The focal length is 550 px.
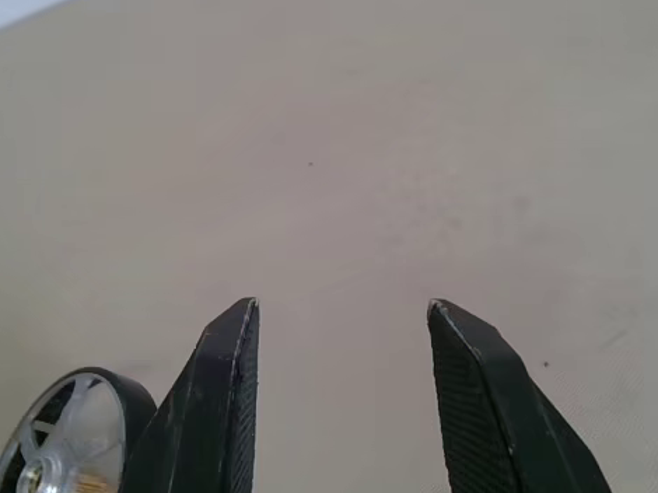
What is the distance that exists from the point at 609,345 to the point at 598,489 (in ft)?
0.54

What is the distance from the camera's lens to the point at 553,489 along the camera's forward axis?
0.06 meters

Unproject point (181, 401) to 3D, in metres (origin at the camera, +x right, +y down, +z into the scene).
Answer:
(-0.019, 0.020, 0.071)

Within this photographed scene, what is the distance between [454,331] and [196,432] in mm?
43

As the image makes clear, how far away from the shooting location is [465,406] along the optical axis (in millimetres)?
84

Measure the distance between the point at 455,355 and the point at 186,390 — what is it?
4.2cm

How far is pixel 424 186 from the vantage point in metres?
0.27

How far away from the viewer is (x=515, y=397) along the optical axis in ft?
0.24

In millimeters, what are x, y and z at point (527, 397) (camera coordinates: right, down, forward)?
(25, 19, 74)

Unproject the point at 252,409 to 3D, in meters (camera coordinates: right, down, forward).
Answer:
(-0.013, 0.027, 0.091)

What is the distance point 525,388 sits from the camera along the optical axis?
0.248ft

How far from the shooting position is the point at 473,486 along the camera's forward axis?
0.08 metres

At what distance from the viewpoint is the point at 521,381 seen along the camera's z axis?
0.251 ft

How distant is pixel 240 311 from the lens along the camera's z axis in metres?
0.09

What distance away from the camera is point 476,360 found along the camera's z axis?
8.1cm
